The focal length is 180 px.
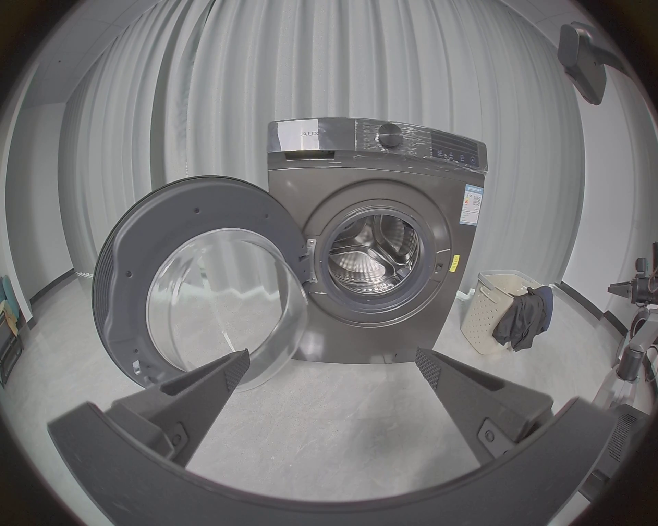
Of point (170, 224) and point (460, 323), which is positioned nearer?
point (170, 224)

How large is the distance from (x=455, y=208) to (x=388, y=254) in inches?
15.12

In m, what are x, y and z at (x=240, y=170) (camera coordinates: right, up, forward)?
(-0.514, 0.539, 0.902)

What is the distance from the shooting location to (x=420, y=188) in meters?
0.401

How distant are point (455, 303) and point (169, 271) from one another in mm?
1435

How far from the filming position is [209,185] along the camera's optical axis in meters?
0.222

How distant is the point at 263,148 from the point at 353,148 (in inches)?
27.39

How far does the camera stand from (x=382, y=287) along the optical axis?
65.1cm

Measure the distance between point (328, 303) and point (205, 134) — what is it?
3.806 feet

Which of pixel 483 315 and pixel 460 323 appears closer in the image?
pixel 483 315

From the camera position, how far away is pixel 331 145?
368mm

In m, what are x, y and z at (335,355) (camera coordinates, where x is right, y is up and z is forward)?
(0.028, -0.366, 0.657)

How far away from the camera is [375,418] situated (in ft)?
1.566

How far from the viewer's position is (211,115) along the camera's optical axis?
0.725 metres

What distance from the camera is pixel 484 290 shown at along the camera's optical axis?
654mm

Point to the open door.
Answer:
(199, 275)

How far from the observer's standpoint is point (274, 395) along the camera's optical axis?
556 millimetres

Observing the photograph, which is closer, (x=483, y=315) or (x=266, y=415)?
(x=266, y=415)
